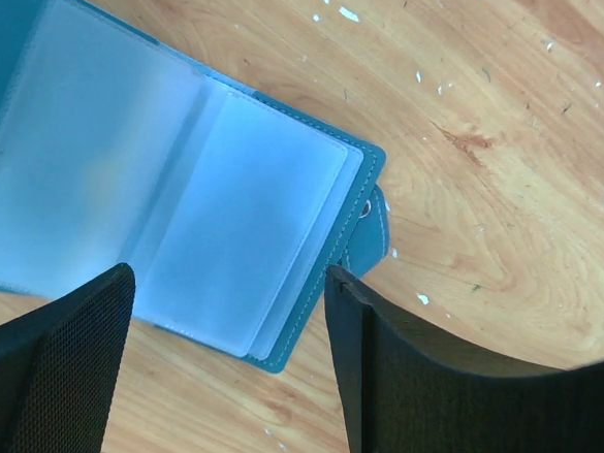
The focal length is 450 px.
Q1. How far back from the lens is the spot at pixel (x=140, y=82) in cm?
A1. 13.7 cm.

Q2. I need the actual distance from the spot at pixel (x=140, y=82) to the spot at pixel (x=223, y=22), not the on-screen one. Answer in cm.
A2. 4.7 cm.

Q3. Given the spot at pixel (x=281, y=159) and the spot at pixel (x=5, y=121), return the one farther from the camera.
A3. The spot at pixel (x=281, y=159).

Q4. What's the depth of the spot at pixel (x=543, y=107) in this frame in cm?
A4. 20.5 cm.

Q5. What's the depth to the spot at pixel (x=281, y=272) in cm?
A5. 18.2 cm.

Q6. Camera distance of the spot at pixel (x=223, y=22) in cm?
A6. 16.5 cm.

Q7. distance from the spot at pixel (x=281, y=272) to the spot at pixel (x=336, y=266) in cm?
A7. 4.1 cm.

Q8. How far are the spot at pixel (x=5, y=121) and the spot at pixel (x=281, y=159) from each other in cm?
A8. 9.5 cm.

